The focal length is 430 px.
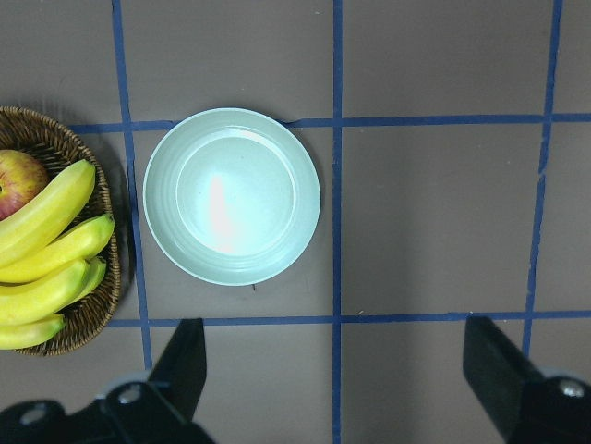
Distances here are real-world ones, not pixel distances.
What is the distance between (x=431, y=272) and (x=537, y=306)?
0.467 feet

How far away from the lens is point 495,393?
0.391ft

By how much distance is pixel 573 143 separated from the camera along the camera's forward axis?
49.5cm

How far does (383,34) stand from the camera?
1.535ft

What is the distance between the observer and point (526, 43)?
1.546ft

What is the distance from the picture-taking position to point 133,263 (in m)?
0.517

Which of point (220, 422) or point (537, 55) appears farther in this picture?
point (220, 422)

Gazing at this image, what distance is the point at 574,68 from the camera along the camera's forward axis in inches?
18.81

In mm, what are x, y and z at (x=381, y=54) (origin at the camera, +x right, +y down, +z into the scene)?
(86, -181, 472)

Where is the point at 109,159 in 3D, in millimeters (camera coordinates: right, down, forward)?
(-220, -69, 492)

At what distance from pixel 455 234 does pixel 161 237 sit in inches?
13.49

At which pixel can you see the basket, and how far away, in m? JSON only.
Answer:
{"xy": [102, 306], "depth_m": 0.495}

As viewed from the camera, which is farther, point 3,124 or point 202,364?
point 3,124

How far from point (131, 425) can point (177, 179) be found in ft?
1.381

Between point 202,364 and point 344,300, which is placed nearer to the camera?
point 202,364

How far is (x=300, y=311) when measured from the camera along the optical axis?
532mm

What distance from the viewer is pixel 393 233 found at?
20.20 inches

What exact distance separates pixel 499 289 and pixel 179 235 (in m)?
0.389

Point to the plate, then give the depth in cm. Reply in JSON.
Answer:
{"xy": [232, 196], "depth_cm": 49.4}

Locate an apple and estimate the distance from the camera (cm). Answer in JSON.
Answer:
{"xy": [17, 180], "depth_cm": 42.9}
